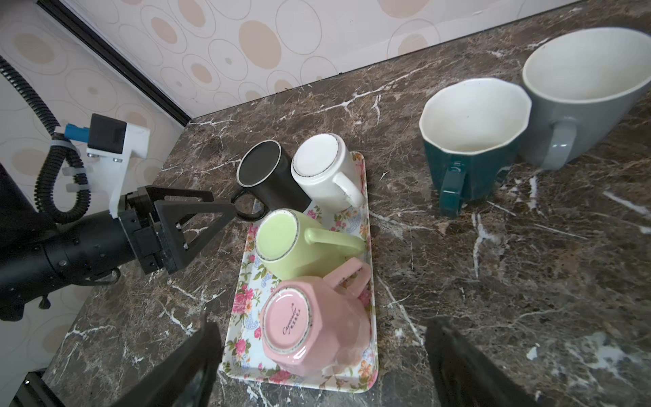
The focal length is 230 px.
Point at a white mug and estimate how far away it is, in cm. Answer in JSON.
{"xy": [324, 173], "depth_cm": 28.5}
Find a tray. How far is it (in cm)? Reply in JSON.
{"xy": [245, 362], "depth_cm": 30.5}
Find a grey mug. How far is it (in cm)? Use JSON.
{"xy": [586, 75], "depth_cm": 21.8}
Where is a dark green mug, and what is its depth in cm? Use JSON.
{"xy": [475, 115], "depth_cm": 24.1}
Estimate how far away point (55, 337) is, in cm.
54.8
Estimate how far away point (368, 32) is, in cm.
47.4
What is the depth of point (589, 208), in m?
0.23
